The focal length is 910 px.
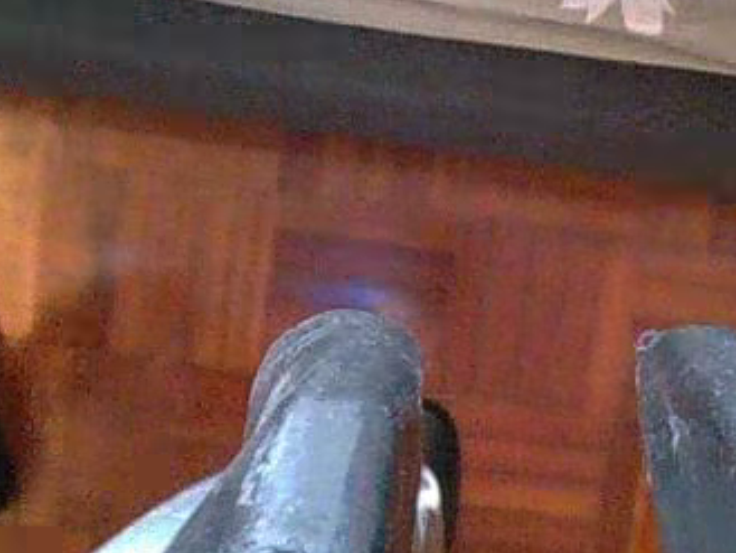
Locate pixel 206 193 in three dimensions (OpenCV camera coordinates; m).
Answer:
(-0.116, -0.060, 0.673)

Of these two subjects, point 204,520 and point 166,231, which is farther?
point 166,231

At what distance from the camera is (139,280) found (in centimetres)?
68.2

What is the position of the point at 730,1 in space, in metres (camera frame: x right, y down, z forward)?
(0.122, -0.094, 0.291)

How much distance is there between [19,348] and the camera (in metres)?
0.70

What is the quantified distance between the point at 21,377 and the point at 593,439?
430mm

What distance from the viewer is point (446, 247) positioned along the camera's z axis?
661mm

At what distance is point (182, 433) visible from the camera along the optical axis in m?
0.69

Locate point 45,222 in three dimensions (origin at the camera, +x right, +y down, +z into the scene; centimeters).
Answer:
(-23.1, -3.8, 68.2)

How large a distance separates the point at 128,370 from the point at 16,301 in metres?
0.09

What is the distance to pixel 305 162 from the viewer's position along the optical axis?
664 mm

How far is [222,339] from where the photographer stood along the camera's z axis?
0.68m

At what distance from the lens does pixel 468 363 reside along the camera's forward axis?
2.185 ft

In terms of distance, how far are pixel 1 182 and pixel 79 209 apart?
0.06 meters

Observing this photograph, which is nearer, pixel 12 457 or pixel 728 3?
pixel 728 3

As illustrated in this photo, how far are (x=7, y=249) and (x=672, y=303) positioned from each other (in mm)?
490

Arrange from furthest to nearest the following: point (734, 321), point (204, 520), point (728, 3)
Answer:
point (734, 321), point (728, 3), point (204, 520)

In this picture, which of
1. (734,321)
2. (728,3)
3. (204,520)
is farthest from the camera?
(734,321)

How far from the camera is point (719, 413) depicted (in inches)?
2.79

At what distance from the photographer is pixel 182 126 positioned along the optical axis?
666mm

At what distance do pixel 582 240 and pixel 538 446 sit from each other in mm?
159

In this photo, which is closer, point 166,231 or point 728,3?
point 728,3

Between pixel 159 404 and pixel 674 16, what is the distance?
0.50m
